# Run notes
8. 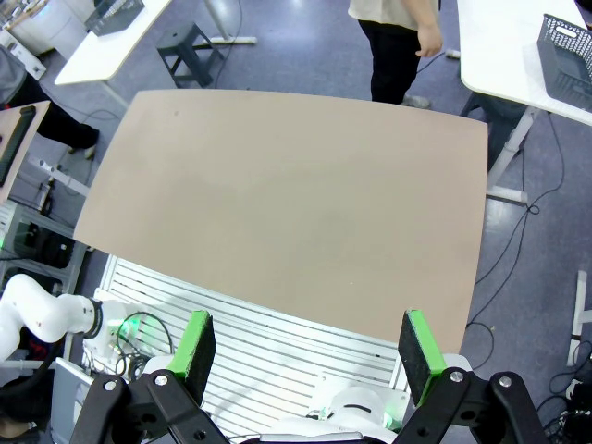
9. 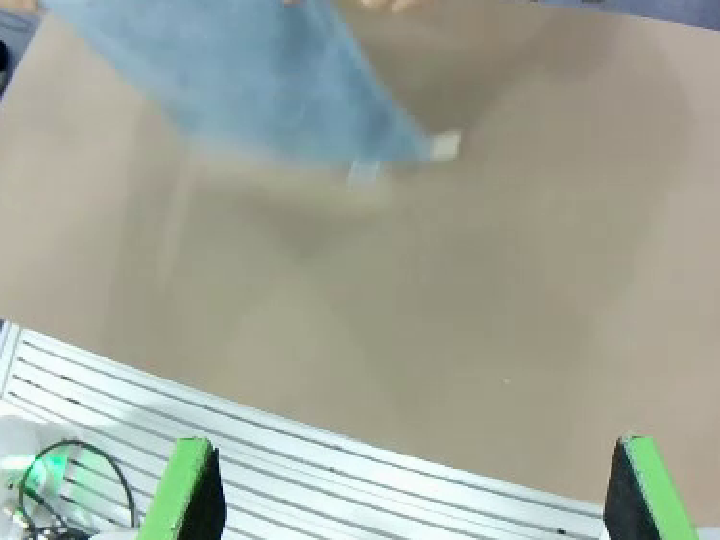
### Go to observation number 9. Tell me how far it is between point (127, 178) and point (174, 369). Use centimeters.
~29.3cm

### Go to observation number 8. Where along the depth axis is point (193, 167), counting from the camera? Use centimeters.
~93.1cm

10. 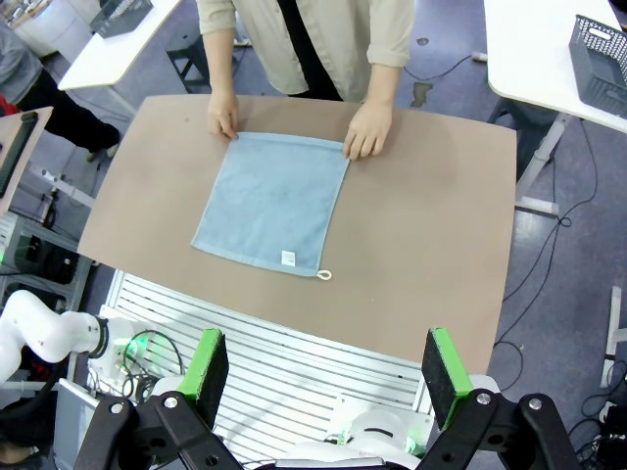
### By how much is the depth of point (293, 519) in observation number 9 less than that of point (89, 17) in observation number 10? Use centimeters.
161.5cm

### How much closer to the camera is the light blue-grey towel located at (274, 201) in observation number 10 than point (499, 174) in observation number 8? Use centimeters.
50.1cm

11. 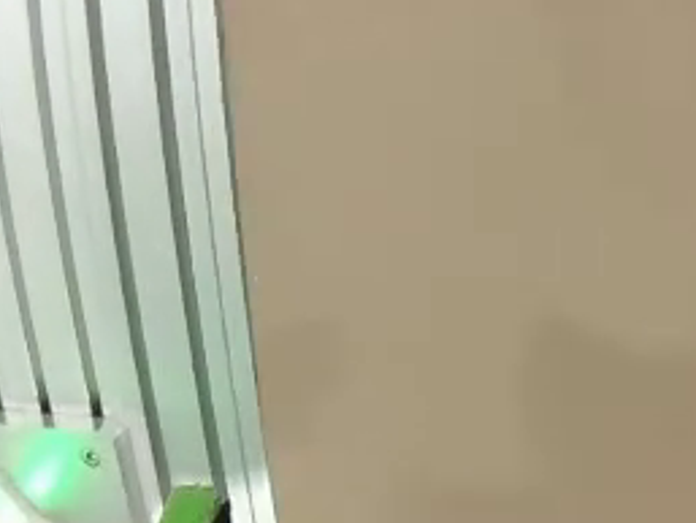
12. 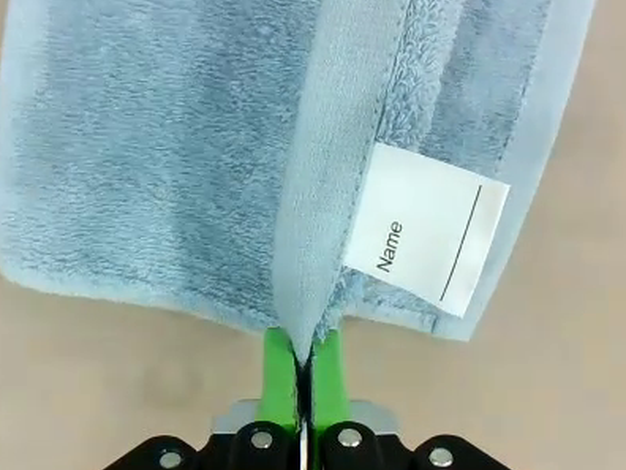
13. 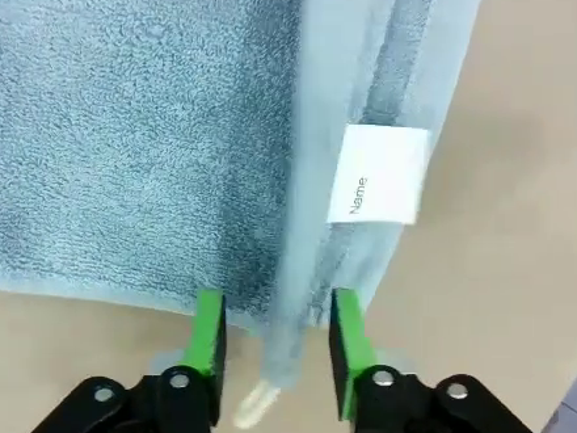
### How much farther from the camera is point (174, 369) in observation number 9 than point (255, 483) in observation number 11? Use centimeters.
36.6cm

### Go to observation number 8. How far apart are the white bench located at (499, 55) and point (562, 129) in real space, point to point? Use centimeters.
~124.3cm

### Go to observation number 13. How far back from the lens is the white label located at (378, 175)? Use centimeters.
~14.5cm

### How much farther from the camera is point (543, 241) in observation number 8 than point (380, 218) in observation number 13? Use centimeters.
128.2cm

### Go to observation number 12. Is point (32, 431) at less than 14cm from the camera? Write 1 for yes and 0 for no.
0

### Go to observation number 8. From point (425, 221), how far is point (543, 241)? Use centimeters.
~121.8cm

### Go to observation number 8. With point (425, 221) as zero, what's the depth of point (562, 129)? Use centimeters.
~82.0cm

